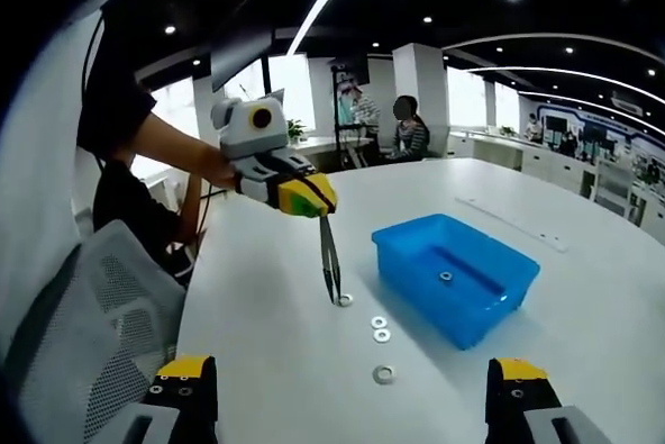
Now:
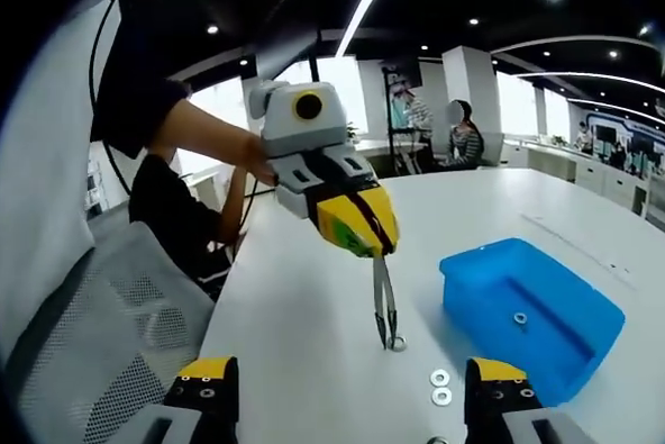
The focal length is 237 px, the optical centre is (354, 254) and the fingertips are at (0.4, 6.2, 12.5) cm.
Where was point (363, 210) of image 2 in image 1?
[311, 187]
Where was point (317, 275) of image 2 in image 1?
[271, 261]
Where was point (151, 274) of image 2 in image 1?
[131, 268]
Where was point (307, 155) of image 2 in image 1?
[259, 156]
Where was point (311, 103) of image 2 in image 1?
[263, 116]
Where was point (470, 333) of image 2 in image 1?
[401, 288]
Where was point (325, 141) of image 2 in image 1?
[273, 144]
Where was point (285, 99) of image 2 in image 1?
[244, 113]
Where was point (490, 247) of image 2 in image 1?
[417, 222]
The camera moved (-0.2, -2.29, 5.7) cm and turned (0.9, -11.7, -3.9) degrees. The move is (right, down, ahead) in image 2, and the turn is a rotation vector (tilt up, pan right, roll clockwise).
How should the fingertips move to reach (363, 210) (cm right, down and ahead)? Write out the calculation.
Same point in image 1: (311, 187)
Lens distortion: too large to triangulate
Depth ~ 15.2 cm
Right of the camera = (x - centre x) * depth / focal length = (363 - 354) * 15.2 / 237 = 0.6 cm
Down from the camera = (y - centre y) * depth / focal length = (210 - 254) * 15.2 / 237 = -2.8 cm
From the fingertips = (right, down, depth) - fingertips = (0.6, -2.8, 15.2) - (0.4, 6.2, 12.5) = (0.2, -9.0, 2.7) cm
Would closing now pinch that exact spot? no
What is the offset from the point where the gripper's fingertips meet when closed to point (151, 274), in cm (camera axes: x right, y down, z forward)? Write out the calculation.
Same point in image 1: (131, 268)
Lens distortion: too large to triangulate
Depth ~ 21.1 cm
Right of the camera ~ -25.0 cm
Down from the camera ~ 2.5 cm
From the fingertips = (right, down, depth) - fingertips = (-25.0, 2.5, 21.1) - (0.4, 6.2, 12.5) = (-25.4, -3.7, 8.6) cm
Would closing now pinch that exact spot? no
